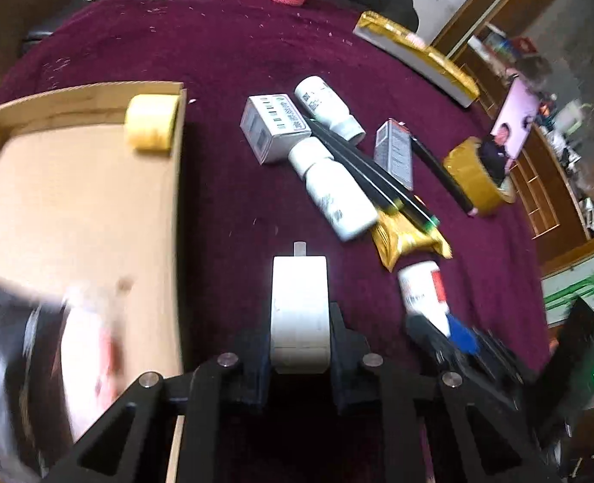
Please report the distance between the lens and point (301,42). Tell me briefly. Roughly 31.0 centimetres.
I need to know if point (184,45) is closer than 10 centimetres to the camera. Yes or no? no
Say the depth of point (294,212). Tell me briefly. The camera is 19.3 centimetres from point (294,212).
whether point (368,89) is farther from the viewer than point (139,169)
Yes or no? yes
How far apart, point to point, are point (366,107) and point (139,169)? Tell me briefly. Straight line: 26.4 centimetres.
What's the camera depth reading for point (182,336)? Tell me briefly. Maybe 13.4 centimetres.
